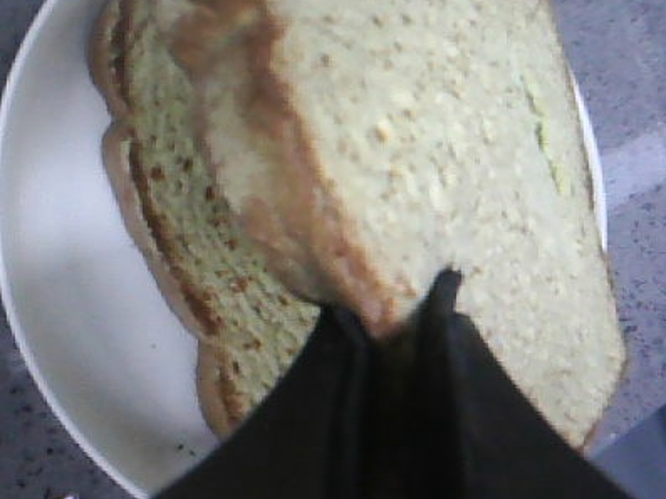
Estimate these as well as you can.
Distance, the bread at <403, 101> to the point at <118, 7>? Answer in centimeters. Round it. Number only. 11
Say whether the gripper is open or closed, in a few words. Partly closed, on a slice's edge
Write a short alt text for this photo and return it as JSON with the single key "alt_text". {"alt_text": "A dark gripper reaching over slices of bread on a white plate, set on a speckled grey surface."}
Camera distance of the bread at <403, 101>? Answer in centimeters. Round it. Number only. 12
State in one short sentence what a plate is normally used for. A plate is normally used for holding or serving food.
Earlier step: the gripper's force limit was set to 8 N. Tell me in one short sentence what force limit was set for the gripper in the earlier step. The gripper's force limit was set to 8 N.
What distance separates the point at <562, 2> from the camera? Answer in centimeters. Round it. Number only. 29
